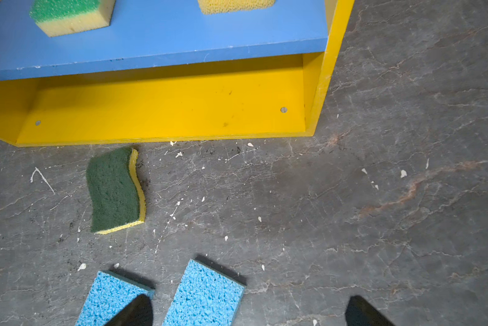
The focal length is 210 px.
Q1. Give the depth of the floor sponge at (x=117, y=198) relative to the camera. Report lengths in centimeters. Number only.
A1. 28.7

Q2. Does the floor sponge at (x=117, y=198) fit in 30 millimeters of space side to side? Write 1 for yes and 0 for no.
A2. 0

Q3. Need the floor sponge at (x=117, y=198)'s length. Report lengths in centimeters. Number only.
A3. 11.2

